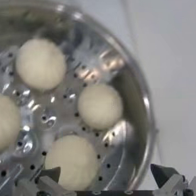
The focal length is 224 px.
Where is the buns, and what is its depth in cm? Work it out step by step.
Pixel: (71, 161)
Opposite edges: (55, 141), (92, 182)
Apparent size = √((92 − 55)² + (182 − 141)²) = 55 px
True size ≈ 7.0 cm
Distance from the camera = focal length × true size / apparent size = 224 × 7.0 / 55 = 28.5 cm
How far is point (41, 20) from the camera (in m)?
0.334
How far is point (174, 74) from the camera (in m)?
0.547
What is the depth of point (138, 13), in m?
0.591
